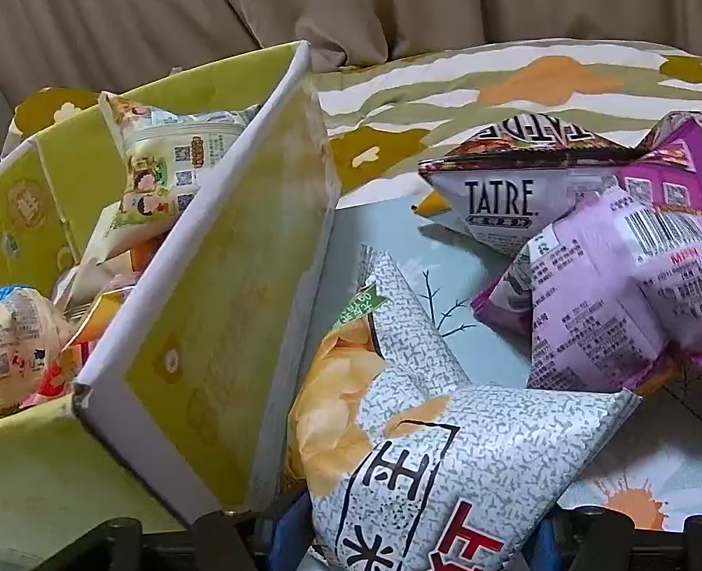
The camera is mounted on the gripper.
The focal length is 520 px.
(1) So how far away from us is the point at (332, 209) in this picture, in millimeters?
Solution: 354 millimeters.
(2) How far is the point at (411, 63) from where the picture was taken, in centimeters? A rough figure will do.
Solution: 111 centimeters.
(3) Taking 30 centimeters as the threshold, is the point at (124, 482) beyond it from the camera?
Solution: No.
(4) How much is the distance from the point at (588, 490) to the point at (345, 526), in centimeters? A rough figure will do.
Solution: 11 centimeters.
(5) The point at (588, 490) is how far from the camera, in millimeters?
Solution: 171 millimeters.
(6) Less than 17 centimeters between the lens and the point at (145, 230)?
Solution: No.
